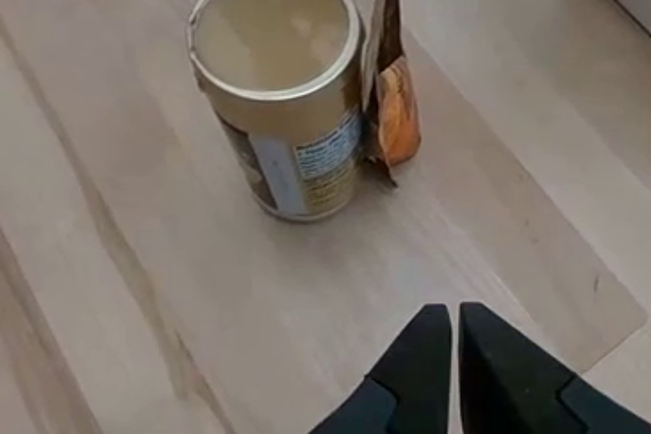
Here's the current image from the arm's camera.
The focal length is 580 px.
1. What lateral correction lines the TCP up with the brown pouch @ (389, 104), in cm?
left: 1.3 cm
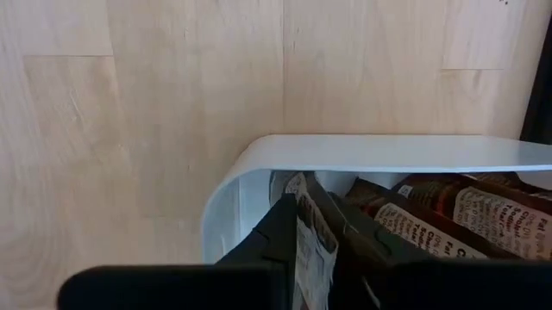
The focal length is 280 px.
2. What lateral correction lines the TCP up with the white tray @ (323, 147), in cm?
right: 1.2 cm
